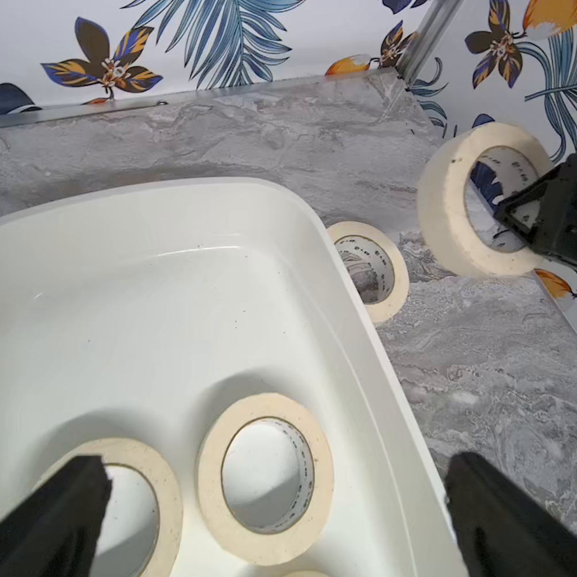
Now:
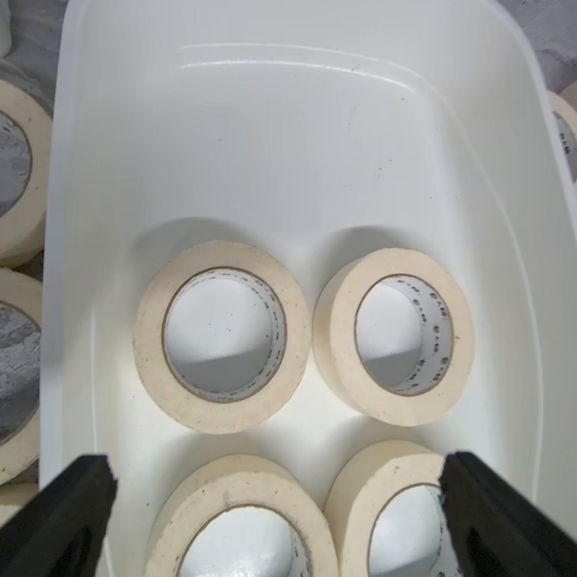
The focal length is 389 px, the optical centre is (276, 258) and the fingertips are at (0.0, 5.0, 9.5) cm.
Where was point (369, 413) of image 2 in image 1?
[251, 560]
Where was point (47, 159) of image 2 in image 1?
out of view
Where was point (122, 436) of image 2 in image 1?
out of view
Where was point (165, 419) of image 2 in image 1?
out of view
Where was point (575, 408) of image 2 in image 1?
[417, 496]
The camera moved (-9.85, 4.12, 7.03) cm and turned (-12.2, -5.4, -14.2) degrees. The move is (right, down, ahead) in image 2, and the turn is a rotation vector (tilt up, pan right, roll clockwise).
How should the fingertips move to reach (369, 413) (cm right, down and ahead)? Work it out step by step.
Same point in image 1: (251, 560)
Lens distortion: small
Corrected for the turn = (251, 560) rotated by (12.2, 5.4, 14.2) degrees = (234, 435)
Shift in x = 234 − 369 = -135 px
Pixels from centre = 234 − 276 = -42 px
Depth = (focal length × move right − pixels from centre × move ahead) / shift = (389 × (-9.85) − (-42) × 7.03) / (-135) = (-3831.65 − (-295.26)) / (-135) = -3536.39 / (-135) = 26.2 cm
Right of the camera ≈ 6.3 cm
Down from the camera ≈ 9.8 cm
From the fingertips = (right, down, depth) − fingertips = (6.3, 9.8, 26.2) − (0.0, 5.0, 9.5) = (6.3, 4.8, 16.7) cm
Between the fingers? no
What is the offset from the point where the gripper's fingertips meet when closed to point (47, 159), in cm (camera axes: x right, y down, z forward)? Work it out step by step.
Same point in image 1: out of view, so can't triangulate
Depth ≈ 24.2 cm
Right of the camera ≈ -14.3 cm
Down from the camera ≈ -5.7 cm
From the fingertips = (right, down, depth) − fingertips = (-14.3, -5.7, 24.2) − (0.0, 5.0, 9.5) = (-14.3, -10.7, 14.7) cm
Between the fingers? no
